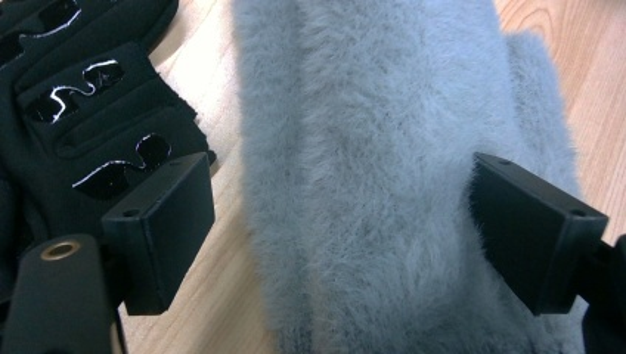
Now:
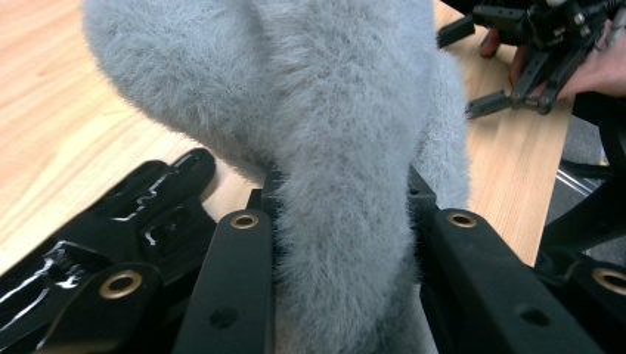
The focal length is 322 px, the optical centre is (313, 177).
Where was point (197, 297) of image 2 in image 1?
on the gripper
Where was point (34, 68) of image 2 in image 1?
out of view
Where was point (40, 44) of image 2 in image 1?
out of view
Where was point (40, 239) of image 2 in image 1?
out of view
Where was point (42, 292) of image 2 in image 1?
out of view
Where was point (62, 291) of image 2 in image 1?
out of view
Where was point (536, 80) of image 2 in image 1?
out of view
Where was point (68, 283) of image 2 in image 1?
out of view
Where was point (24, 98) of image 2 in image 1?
out of view
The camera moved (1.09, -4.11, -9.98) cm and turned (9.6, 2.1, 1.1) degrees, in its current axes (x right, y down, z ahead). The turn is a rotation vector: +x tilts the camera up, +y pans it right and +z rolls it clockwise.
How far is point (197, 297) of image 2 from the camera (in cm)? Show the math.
Match in image 1: it moves with the camera, so can't triangulate
Depth ≈ 5.4 cm
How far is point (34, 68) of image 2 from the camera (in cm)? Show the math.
Match in image 1: out of view, so can't triangulate
Depth ≈ 25.4 cm
